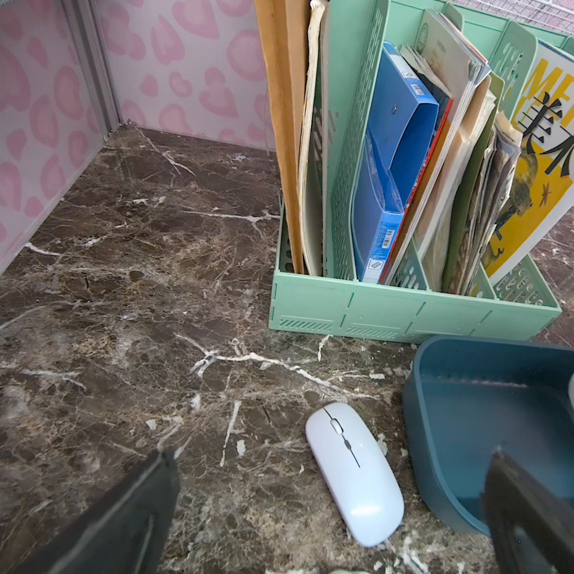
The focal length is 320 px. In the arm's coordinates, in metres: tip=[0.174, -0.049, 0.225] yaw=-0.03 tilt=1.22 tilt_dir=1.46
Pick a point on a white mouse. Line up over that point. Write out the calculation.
White mouse: pixel (349, 457)
Going straight down, the gripper lands at: (271, 551)
Gap right in the image ≈ 0.059 m
Gap up in the image ≈ 0.061 m
Image right, in the arm's axes = (cos(yaw), sin(yaw)) = (cos(-0.03), sin(-0.03)) = (1.000, -0.030)
Image up, in the arm's axes = (-sin(yaw), cos(yaw)) = (0.030, 1.000)
Move = gap right × image right + gap up × image up = 0.059 × (1.000, -0.030) + 0.061 × (0.030, 1.000) = (0.061, 0.059) m
Goal = tip + move = (0.174, -0.049) + (0.061, 0.059) = (0.235, 0.010) m
Length of the move = √(0.061² + 0.059²) = 0.085 m
Lined up to begin with (within 0.02 m)? 0.085 ≥ 0.02, so no
